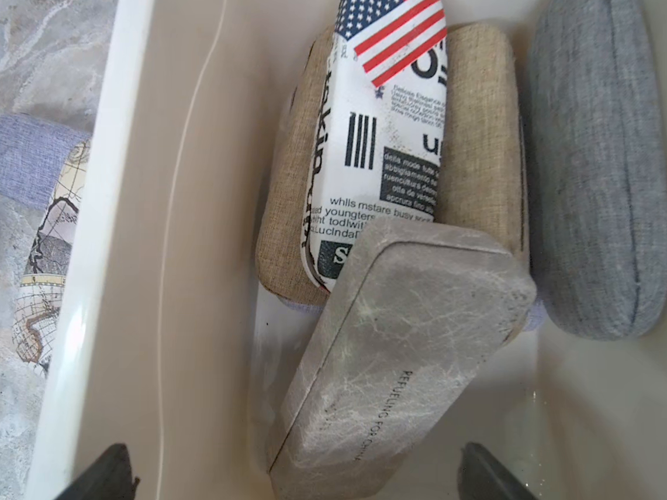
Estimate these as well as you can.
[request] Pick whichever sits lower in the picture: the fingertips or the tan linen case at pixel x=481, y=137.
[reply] the fingertips
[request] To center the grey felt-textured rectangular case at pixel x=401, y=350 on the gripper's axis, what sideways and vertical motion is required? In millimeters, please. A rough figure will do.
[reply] right by 43 / down by 20
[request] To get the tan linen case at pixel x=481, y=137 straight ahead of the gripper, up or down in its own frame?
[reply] up
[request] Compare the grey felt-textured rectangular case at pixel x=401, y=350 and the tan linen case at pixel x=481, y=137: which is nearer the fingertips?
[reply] grey felt-textured rectangular case
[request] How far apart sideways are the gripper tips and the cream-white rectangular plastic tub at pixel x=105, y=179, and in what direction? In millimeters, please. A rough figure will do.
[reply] left by 56
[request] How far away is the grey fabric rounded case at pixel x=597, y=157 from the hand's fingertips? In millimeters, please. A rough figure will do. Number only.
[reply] 169
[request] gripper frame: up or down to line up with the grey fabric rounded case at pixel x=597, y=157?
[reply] up
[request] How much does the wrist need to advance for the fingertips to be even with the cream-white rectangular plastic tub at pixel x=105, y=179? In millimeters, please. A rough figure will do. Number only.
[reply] 49
